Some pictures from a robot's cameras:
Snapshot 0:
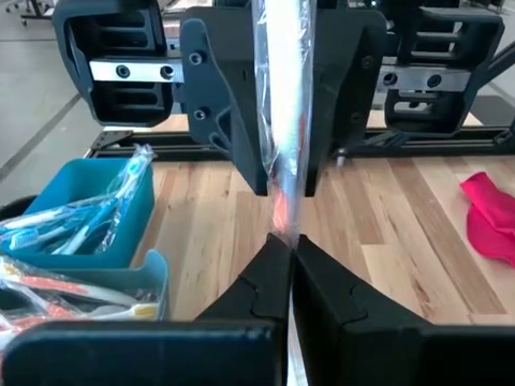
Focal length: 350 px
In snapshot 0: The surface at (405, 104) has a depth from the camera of 18.2 cm.
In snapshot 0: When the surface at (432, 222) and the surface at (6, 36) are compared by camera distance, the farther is the surface at (6, 36).
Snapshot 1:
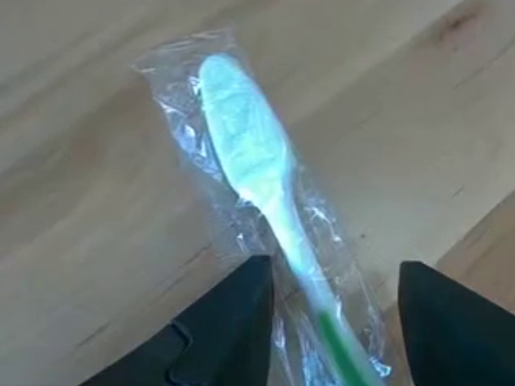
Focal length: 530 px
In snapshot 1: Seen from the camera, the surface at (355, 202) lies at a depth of 11.4 cm.
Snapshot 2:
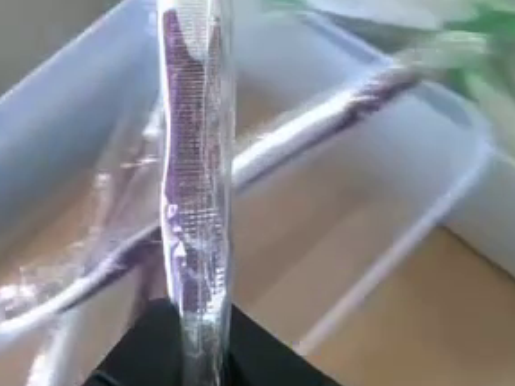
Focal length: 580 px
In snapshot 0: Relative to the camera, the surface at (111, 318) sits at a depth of 33.6 cm.
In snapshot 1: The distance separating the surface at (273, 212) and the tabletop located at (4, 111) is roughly 5.7 cm.
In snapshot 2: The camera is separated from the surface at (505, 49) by 21.2 cm.
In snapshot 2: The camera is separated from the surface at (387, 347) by 21.3 cm.
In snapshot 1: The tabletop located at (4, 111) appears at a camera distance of 10.6 cm.
